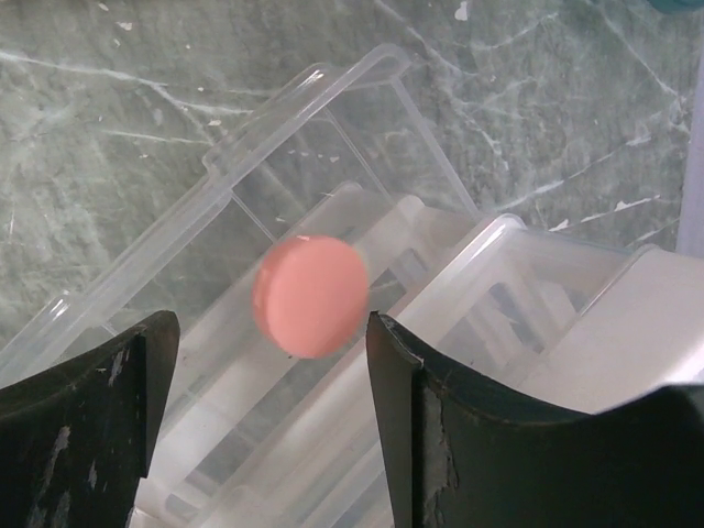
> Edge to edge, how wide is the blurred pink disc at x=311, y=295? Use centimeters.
Just about 5.4 centimeters.
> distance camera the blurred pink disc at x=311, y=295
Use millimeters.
About 211 millimeters from the camera.
